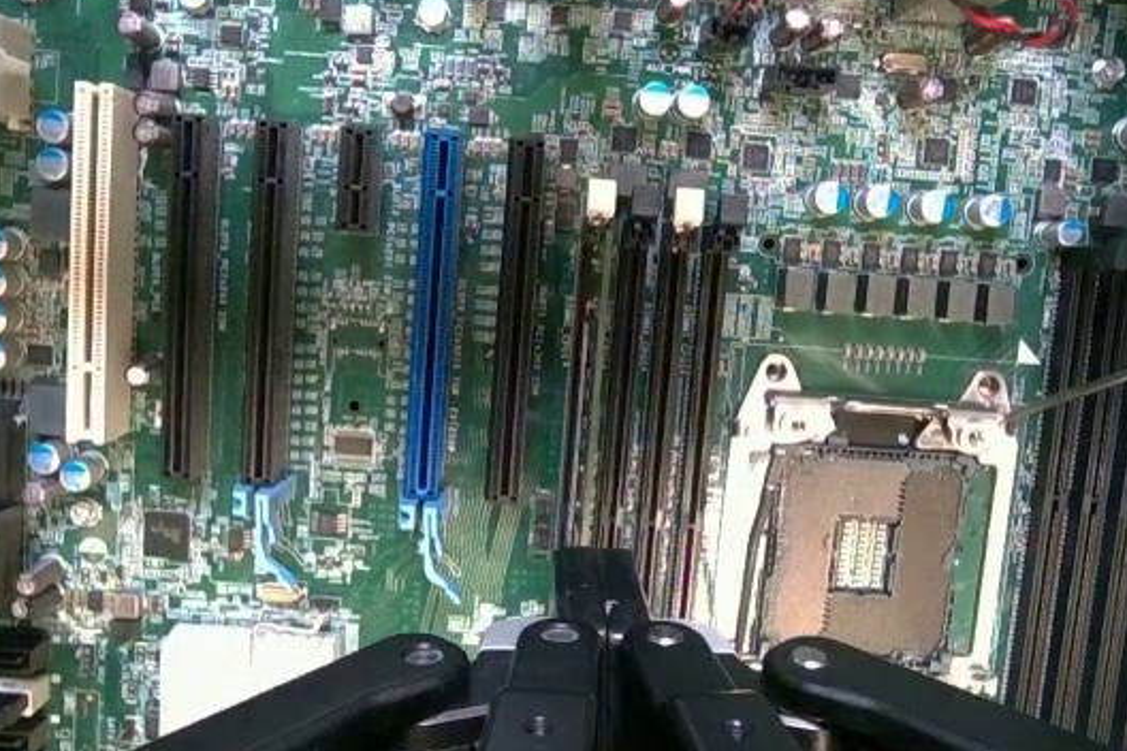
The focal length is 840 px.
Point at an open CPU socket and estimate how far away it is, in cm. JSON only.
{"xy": [867, 532], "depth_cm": 22.0}
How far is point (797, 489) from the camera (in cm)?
21.8
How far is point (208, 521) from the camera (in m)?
0.219
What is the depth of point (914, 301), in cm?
21.1
